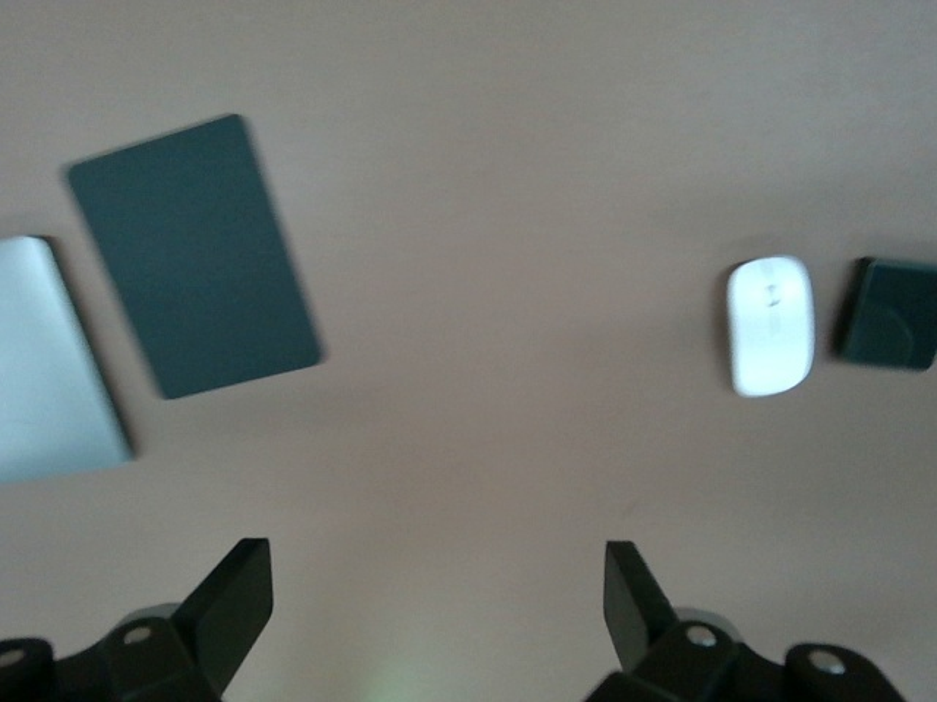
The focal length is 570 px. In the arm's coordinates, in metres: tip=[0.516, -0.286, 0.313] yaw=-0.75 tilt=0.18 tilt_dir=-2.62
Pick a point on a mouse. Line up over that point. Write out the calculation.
Mouse: pixel (769, 303)
Where the gripper would land: (480, 332)
Offset right in the picture ≈ 0.220 m
Offset up in the picture ≈ 0.026 m
Picture right, in the arm's axes = (cos(yaw), sin(yaw)) = (cos(-0.75), sin(-0.75)) = (0.732, -0.682)
Picture up, in the arm's axes = (-sin(yaw), cos(yaw)) = (0.682, 0.732)
Move = offset right × picture right + offset up × picture up = 0.220 × (0.732, -0.682) + 0.026 × (0.682, 0.732) = (0.179, -0.131) m
Target = tip + move = (0.516, -0.286) + (0.179, -0.131) = (0.695, -0.417) m
Length of the move = √(0.179² + (-0.131)²) = 0.222 m
Lined up before the move (within 0.02 m)? 0.222 ≥ 0.02, so no
